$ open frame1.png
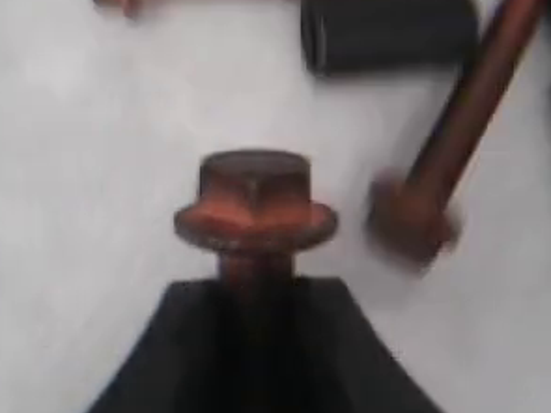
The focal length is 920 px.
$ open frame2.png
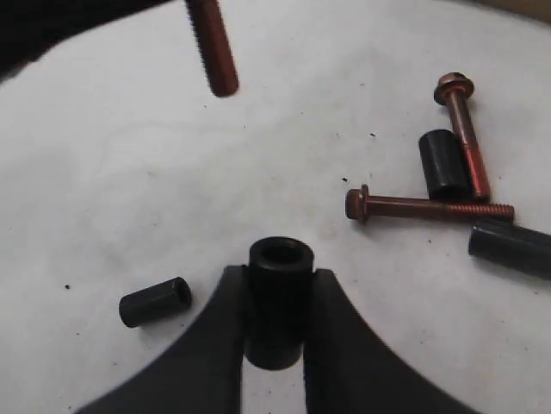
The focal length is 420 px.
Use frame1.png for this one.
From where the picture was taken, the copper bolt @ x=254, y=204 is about 10.2 cm away.
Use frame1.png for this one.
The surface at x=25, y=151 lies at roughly 16.2 cm from the camera.
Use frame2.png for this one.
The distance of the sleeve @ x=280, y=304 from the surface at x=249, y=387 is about 11.5 cm.
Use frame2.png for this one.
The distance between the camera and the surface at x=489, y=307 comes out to 18.0 cm.
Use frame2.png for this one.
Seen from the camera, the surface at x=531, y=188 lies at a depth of 19.9 cm.
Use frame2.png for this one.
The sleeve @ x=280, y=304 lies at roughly 10.6 cm from the camera.
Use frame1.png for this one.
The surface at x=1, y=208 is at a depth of 16.2 cm.
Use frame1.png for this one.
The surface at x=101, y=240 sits 16.3 cm from the camera.
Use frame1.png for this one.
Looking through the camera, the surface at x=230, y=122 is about 16.4 cm away.
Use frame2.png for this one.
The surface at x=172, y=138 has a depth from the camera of 31.7 cm.
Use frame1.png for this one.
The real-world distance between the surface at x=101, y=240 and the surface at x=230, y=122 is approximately 3.1 cm.
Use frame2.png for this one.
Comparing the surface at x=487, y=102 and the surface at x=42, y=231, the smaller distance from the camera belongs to the surface at x=487, y=102.
